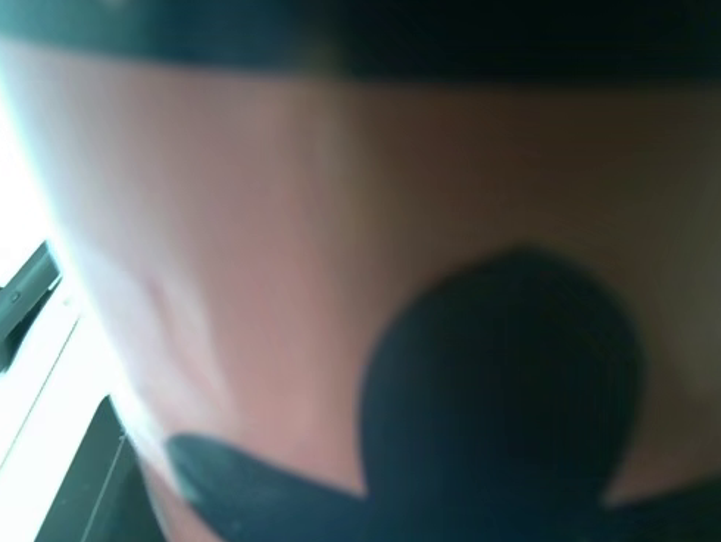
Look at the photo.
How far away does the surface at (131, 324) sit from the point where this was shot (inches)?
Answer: Close to 2.5 in.
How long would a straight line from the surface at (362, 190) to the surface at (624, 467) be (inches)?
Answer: It's about 1.6 in.
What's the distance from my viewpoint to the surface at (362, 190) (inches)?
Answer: It's roughly 2.0 in from the lens.
